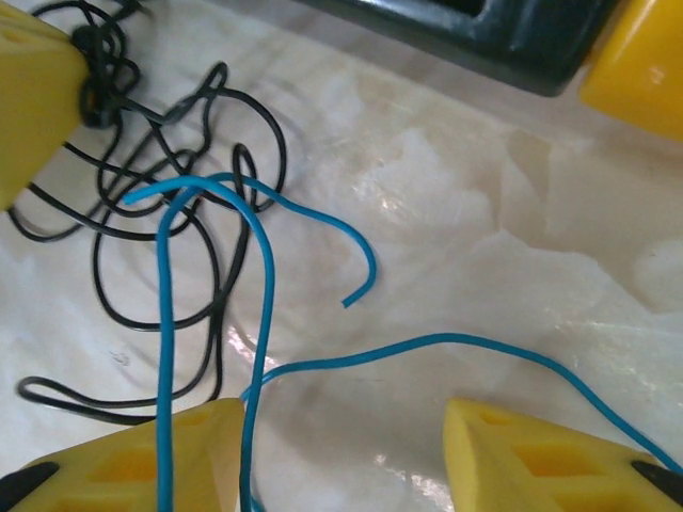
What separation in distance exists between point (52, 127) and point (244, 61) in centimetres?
4.7

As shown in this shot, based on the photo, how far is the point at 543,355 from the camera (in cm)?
8.9

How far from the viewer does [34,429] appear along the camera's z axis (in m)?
0.13

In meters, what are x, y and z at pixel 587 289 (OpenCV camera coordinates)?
(0.051, 0.006, 0.086)

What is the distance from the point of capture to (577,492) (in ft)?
0.19

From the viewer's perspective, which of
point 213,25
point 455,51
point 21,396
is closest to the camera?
point 455,51

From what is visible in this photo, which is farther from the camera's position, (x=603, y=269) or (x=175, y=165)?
(x=175, y=165)

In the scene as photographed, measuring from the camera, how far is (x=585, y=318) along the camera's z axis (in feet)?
0.28

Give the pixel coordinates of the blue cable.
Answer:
(167, 341)

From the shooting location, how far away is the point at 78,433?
0.13 metres

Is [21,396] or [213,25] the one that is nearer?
[213,25]

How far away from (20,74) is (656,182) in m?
0.13

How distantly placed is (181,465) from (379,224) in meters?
0.06

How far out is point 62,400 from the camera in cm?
13.0

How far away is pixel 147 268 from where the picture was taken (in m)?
0.12

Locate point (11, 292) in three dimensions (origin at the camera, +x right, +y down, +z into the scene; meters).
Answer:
(-0.106, 0.010, 0.133)

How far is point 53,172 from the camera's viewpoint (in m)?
0.12

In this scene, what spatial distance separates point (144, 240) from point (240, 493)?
0.07 metres
